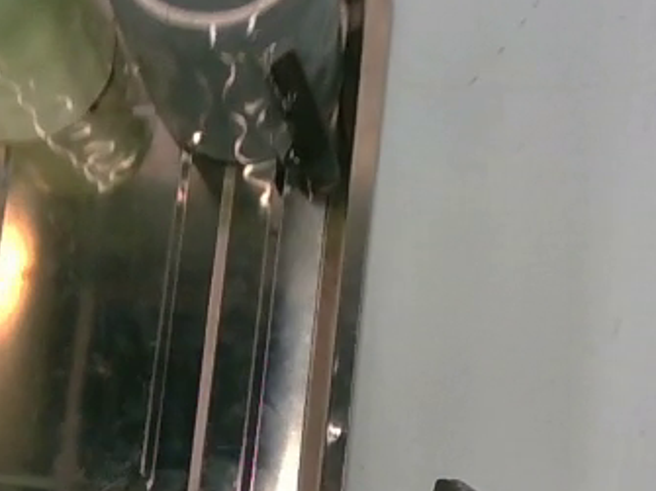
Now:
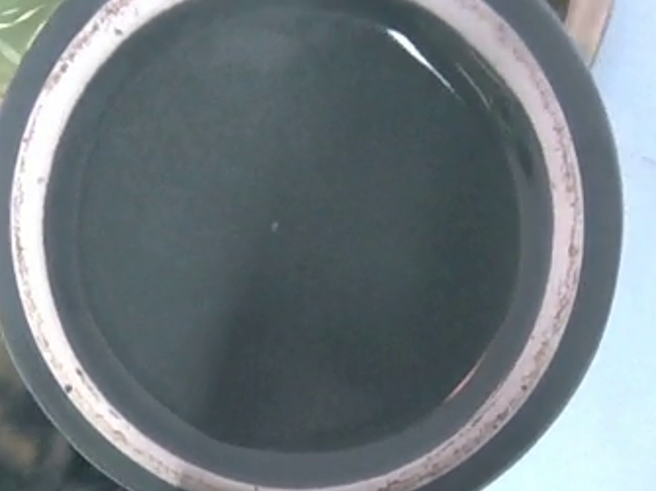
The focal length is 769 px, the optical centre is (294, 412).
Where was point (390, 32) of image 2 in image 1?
out of view
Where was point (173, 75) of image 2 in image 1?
out of view
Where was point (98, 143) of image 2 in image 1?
out of view
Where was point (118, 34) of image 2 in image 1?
out of view
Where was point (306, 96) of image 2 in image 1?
out of view
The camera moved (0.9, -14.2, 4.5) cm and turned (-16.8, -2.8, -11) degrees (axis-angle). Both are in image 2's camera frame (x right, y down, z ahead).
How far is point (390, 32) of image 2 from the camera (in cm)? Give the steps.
Same point in image 1: out of view, so can't triangulate
Depth by eye ≈ 9.3 cm
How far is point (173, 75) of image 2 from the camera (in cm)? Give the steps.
Same point in image 1: out of view, so can't triangulate
Depth by eye ≈ 9.6 cm
